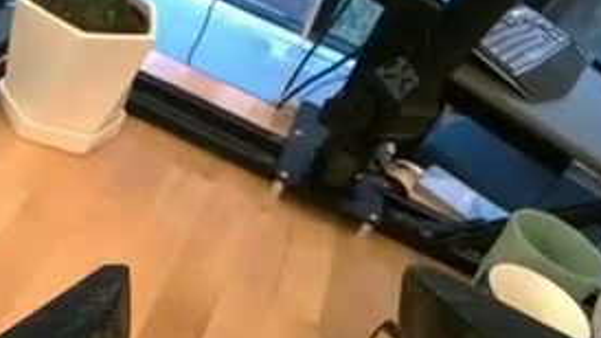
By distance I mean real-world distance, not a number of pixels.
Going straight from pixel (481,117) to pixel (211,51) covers 2001 mm.
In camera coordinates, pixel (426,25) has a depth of 698 mm.
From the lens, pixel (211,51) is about 3030 mm away.
